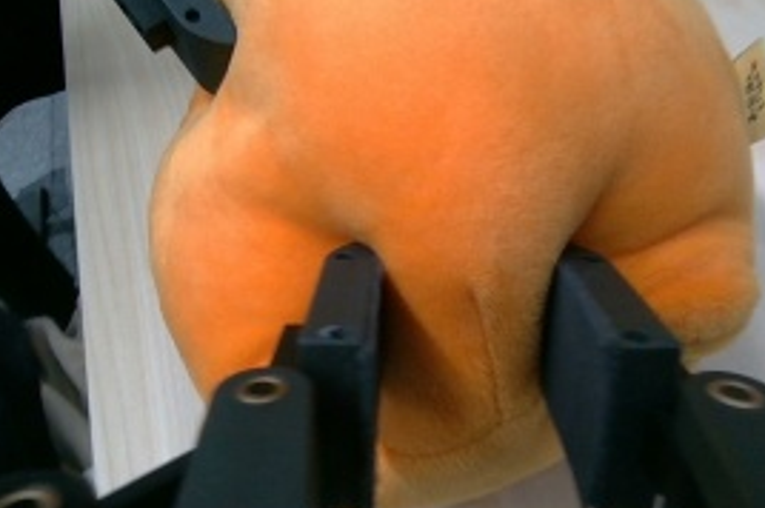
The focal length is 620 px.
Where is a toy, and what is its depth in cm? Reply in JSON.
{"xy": [472, 115], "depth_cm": 8.2}
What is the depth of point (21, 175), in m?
1.491
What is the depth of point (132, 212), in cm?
24.7
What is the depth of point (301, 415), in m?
0.062
